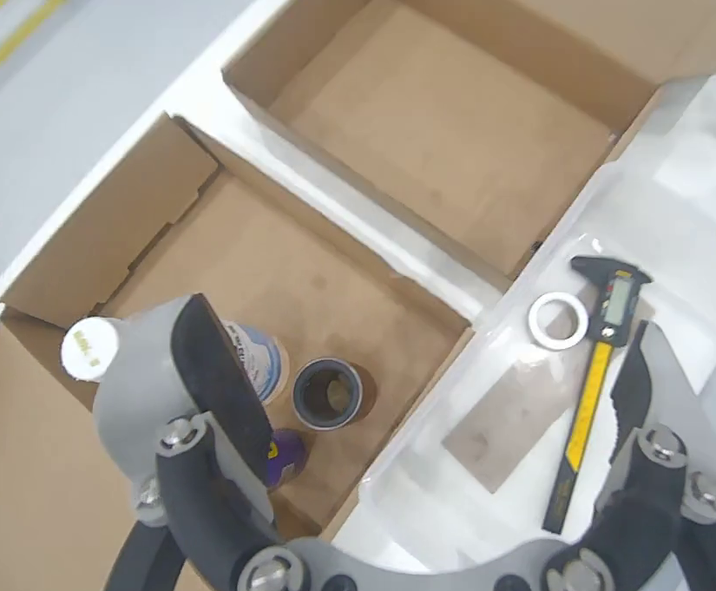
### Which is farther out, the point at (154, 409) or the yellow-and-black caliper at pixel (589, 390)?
The yellow-and-black caliper at pixel (589, 390).

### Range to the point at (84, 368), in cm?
20.7 cm.

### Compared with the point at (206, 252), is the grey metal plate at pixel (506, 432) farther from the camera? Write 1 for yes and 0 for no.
0

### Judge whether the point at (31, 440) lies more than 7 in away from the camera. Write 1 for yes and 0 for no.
1

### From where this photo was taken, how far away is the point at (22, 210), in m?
1.574 m.

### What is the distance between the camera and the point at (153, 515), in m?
0.087 m.

